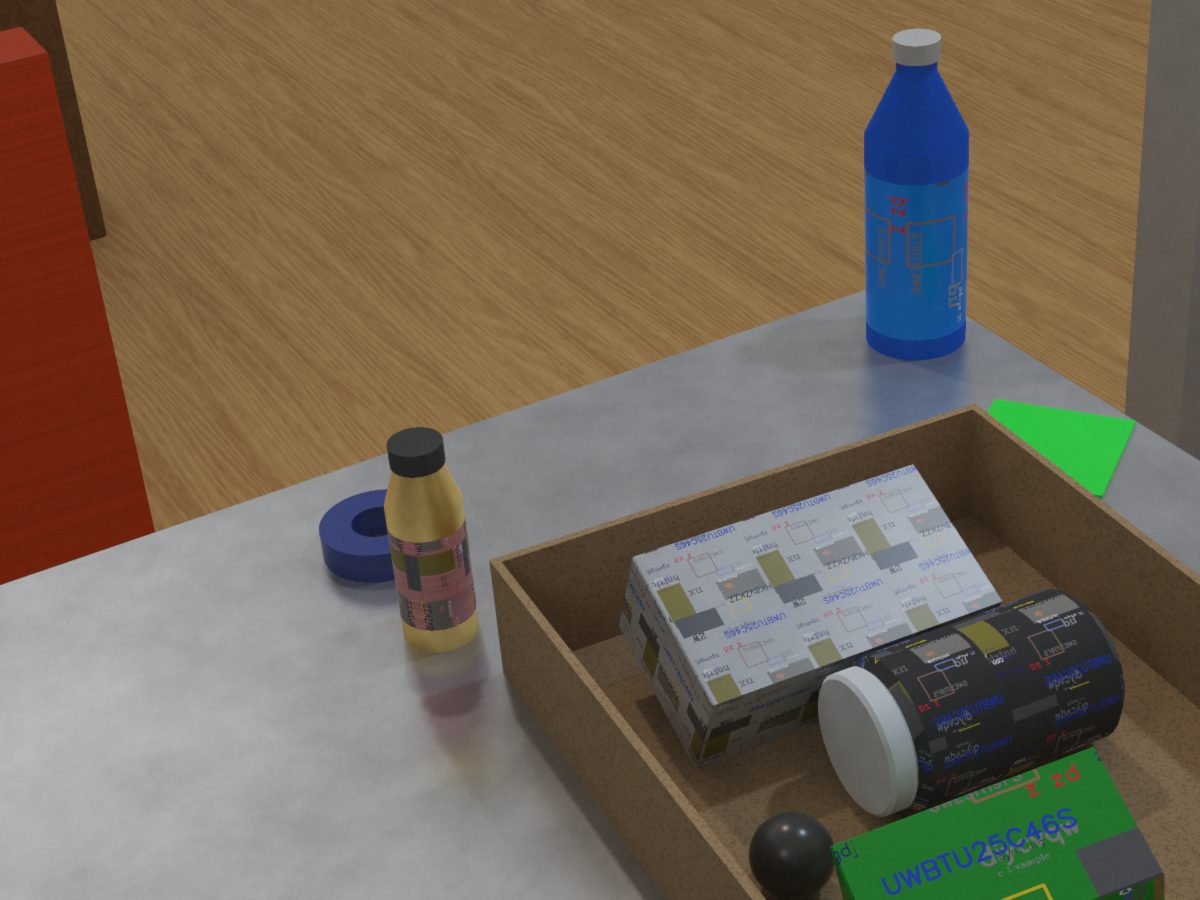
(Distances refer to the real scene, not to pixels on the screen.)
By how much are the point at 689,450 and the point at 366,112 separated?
10.001 ft

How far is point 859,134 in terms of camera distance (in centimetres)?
396.9

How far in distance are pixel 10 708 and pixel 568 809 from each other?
12.77 inches

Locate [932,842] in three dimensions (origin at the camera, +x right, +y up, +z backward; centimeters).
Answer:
(13.4, -15.8, -85.1)

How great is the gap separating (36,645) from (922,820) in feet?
1.850

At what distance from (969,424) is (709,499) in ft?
0.545

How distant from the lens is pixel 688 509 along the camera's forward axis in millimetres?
1137

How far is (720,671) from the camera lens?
1.018 meters

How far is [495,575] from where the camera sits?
3.602ft

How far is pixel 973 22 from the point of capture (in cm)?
441.4

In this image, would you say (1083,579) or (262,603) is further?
(262,603)

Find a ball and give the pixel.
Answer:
(791,855)

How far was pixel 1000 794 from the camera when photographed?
0.859 m

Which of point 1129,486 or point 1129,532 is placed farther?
point 1129,486

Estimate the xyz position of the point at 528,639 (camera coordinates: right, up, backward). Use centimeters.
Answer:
(-3.6, -9.7, -107.5)

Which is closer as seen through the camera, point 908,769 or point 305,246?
point 908,769

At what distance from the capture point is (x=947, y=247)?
1355 mm

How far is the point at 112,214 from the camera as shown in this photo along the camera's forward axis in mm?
3915
